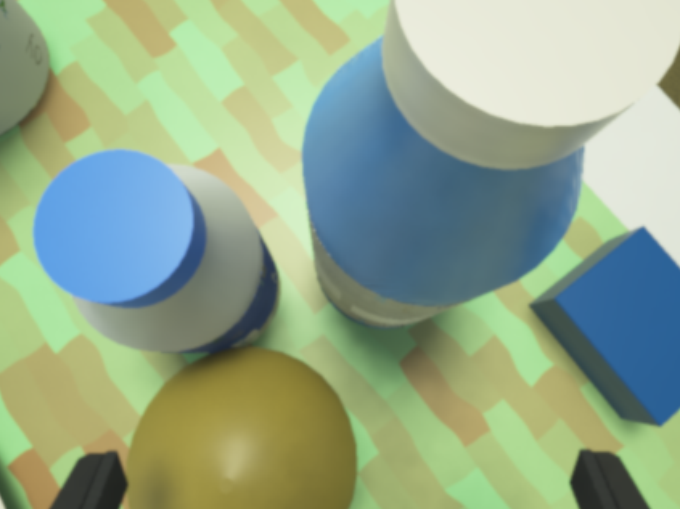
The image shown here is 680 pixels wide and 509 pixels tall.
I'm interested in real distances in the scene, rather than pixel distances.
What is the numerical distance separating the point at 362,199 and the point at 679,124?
0.202 m

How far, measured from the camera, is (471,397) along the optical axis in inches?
8.25

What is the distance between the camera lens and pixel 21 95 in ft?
0.694

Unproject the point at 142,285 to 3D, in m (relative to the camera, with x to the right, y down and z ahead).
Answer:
(-0.037, 0.006, 0.106)

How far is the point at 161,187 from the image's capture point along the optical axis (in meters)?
0.110

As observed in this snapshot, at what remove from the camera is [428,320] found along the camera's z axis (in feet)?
0.702

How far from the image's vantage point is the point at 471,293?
0.328ft

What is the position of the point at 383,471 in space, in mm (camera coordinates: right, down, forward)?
(15, 77, 204)

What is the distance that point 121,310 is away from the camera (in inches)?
4.80

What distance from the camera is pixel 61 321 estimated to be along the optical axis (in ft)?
0.692

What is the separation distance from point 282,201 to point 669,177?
0.156m

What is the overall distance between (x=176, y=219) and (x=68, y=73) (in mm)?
158

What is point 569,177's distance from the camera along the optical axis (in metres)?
0.084
